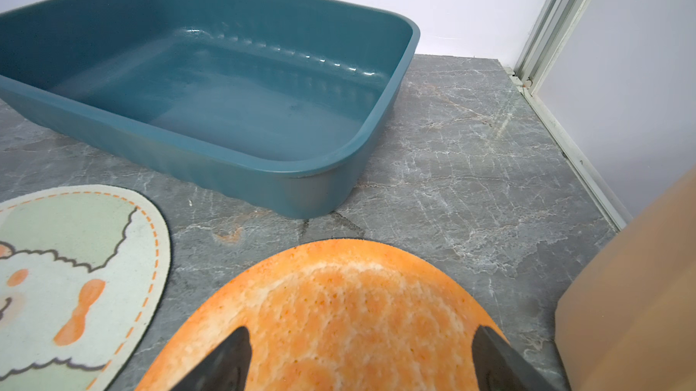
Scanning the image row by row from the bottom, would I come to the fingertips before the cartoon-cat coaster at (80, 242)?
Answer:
yes
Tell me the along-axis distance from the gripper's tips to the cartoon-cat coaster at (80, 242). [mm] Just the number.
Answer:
87
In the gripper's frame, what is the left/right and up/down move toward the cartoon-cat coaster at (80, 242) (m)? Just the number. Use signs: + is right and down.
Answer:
[-0.199, 0.020]
